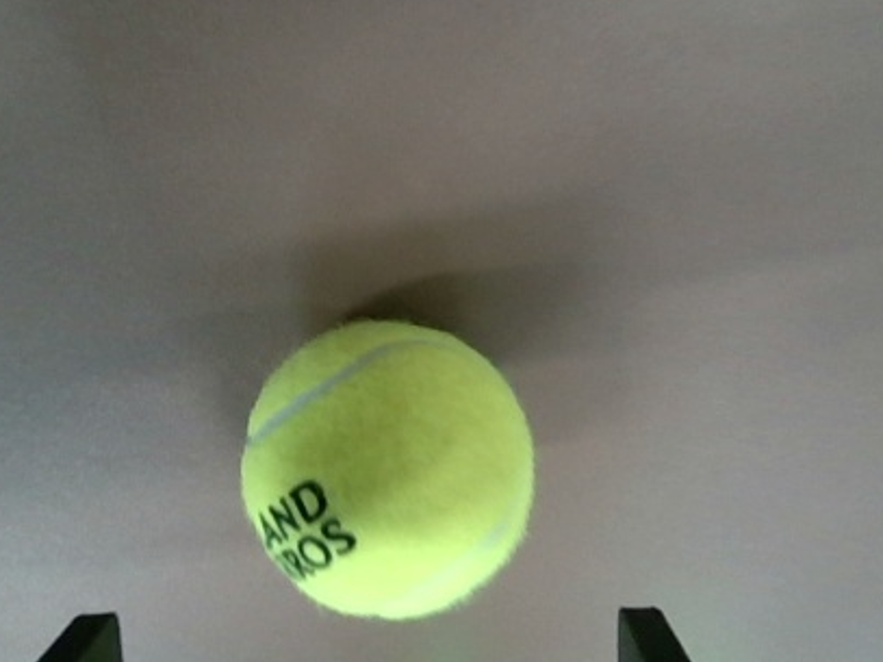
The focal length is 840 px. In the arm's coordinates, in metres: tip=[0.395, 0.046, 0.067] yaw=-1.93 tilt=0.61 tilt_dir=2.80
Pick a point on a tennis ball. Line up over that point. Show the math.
Tennis ball: at (389, 478)
Where the gripper would land: (371, 594)
Gap right in the image ≈ 0.004 m
Gap up in the image ≈ 0.024 m
Image right, in the arm's axes = (cos(yaw), sin(yaw)) = (cos(-1.93), sin(-1.93)) = (-0.352, -0.936)
Image up, in the arm's axes = (-sin(yaw), cos(yaw)) = (0.936, -0.352)
Move = gap right × image right + gap up × image up = 0.004 × (-0.352, -0.936) + 0.024 × (0.936, -0.352) = (0.021, -0.012) m
New position = tip + move = (0.395, 0.046) + (0.021, -0.012) = (0.416, 0.034) m
Distance to move = √(0.021² + (-0.012)²) = 0.024 m
Lined up to begin with (within 0.02 m)? 0.024 ≥ 0.02, so no
